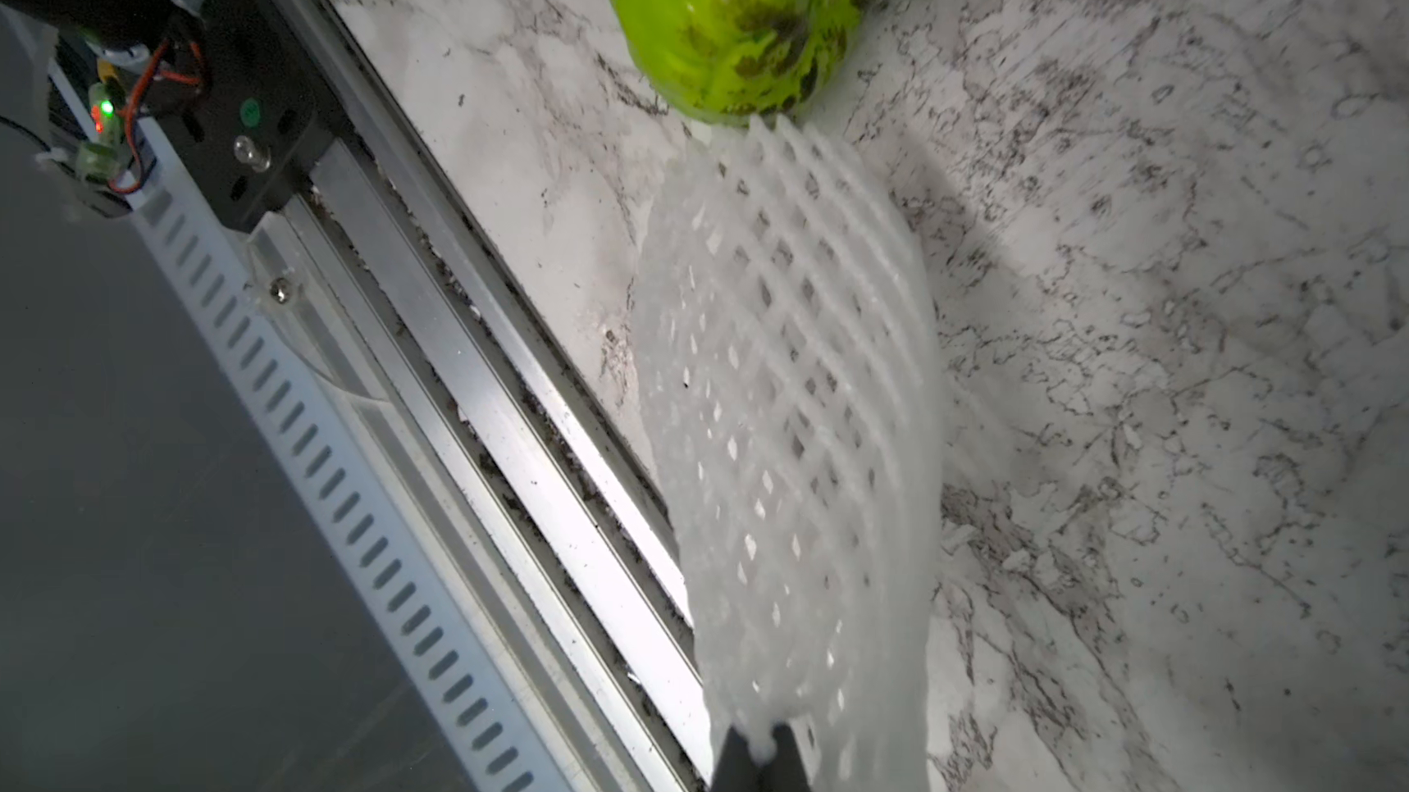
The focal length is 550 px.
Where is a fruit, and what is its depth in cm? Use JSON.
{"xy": [736, 38], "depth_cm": 13.4}
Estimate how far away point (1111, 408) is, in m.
0.16
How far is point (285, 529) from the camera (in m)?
0.24
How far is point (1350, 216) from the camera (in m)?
0.15
